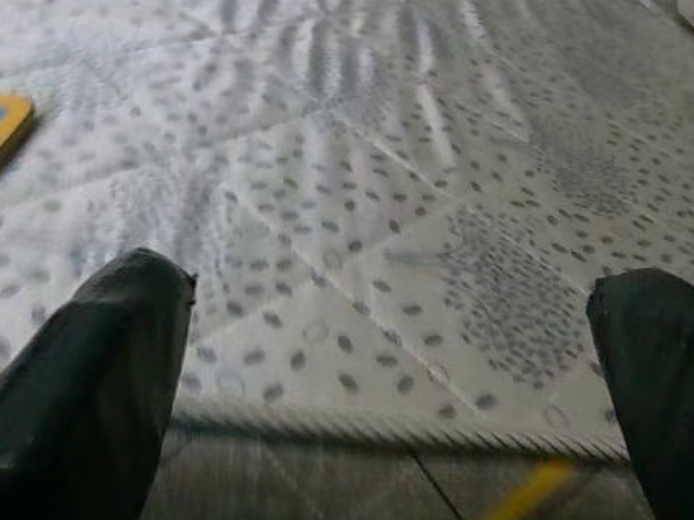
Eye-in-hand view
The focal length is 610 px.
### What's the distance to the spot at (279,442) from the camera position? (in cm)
21.1

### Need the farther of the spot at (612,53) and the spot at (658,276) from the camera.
spot at (612,53)

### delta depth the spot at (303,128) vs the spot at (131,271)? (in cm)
26.3

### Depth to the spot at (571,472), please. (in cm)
23.1

